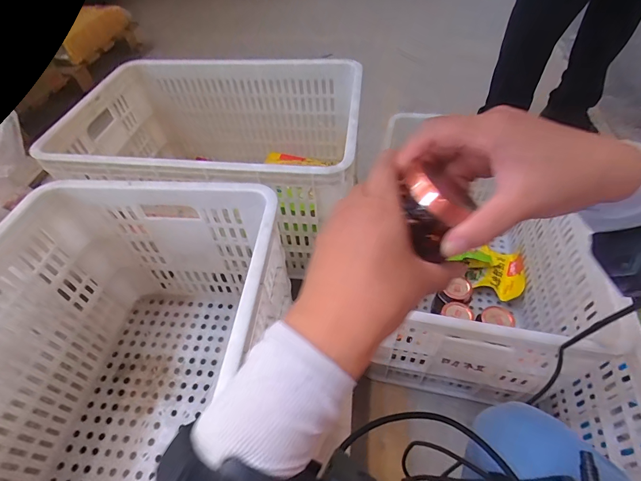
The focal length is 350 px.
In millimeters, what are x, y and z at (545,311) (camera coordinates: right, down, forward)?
(434, 137, 667)

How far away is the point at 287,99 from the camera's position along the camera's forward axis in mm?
822

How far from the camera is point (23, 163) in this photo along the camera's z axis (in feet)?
1.99

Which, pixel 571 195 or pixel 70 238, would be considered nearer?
pixel 571 195

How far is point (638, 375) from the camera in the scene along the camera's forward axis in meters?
0.44

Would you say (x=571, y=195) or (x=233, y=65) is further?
(x=233, y=65)

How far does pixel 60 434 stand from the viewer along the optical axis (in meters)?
0.54

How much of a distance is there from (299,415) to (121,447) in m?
0.55

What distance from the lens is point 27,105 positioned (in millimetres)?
1399

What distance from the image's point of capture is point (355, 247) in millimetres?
194

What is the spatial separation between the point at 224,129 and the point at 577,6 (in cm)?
79.4

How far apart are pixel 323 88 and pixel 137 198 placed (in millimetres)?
487

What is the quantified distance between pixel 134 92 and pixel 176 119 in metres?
0.12

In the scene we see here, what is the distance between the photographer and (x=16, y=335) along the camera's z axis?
472 millimetres

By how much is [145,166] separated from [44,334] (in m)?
0.29

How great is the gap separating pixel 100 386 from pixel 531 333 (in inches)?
27.27

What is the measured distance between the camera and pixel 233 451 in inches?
5.89

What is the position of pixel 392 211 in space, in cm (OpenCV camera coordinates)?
(4.4, -1.8, 20.9)

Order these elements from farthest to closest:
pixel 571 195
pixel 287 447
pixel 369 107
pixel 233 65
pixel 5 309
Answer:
1. pixel 369 107
2. pixel 233 65
3. pixel 5 309
4. pixel 571 195
5. pixel 287 447

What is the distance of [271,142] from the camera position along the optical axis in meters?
0.93

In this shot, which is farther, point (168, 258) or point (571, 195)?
point (168, 258)

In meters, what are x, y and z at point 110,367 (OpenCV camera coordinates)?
(-0.382, 0.232, 0.629)

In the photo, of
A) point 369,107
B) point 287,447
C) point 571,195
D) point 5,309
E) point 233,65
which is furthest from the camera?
point 369,107
